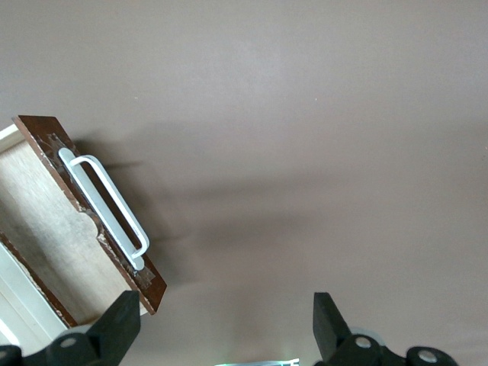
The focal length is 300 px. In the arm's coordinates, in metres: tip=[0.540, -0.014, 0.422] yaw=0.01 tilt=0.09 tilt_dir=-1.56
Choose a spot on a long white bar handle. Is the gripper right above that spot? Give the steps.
Long white bar handle: at (73, 162)
Going straight down, the gripper lands at: (238, 158)
Gap right in the picture ≈ -0.220 m
Gap up in the picture ≈ 0.027 m
Picture right, in the arm's axes = (cos(yaw), sin(yaw)) = (cos(0.01), sin(0.01)) = (1.000, 0.010)
Picture up, in the arm's axes = (-sin(yaw), cos(yaw)) = (-0.010, 1.000)
Move = gap right * picture right + gap up * picture up = -0.220 * (1.000, 0.010) + 0.027 * (-0.010, 1.000) = (-0.220, 0.025) m
New position = tip + move = (0.540, -0.014) + (-0.220, 0.025) = (0.320, 0.011) m
Distance to move = sqrt((-0.220)^2 + 0.025^2) = 0.221 m
Lined up (within 0.02 m)? 0.221 >= 0.02, so no
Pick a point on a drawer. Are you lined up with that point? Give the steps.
Drawer: at (78, 249)
Going straight down, the gripper lands at: (238, 158)
Gap right in the picture ≈ -0.268 m
Gap up in the picture ≈ -0.131 m
Picture right, in the arm's axes = (cos(yaw), sin(yaw)) = (cos(0.01), sin(0.01)) = (1.000, 0.010)
Picture up, in the arm's axes = (-sin(yaw), cos(yaw)) = (-0.010, 1.000)
Move = gap right * picture right + gap up * picture up = -0.268 * (1.000, 0.010) + (-0.131) * (-0.010, 1.000) = (-0.267, -0.134) m
New position = tip + move = (0.540, -0.014) + (-0.267, -0.134) = (0.273, -0.148) m
Distance to move = sqrt((-0.267)^2 + (-0.134)^2) = 0.299 m
Lined up (within 0.02 m)? 0.299 >= 0.02, so no
